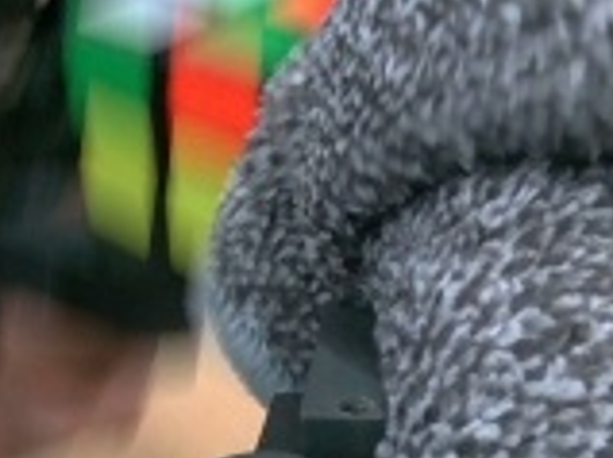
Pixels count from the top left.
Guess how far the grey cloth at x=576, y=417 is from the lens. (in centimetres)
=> Depth: 6.6 centimetres.
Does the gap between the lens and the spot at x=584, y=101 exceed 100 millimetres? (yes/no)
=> No
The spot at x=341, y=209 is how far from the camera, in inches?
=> I'd estimate 3.7 inches.
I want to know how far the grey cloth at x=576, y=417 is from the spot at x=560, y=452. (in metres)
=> That's roughly 0.003 metres.
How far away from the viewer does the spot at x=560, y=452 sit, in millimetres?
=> Estimated at 65 millimetres.
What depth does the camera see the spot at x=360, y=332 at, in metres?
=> That's 0.092 metres.
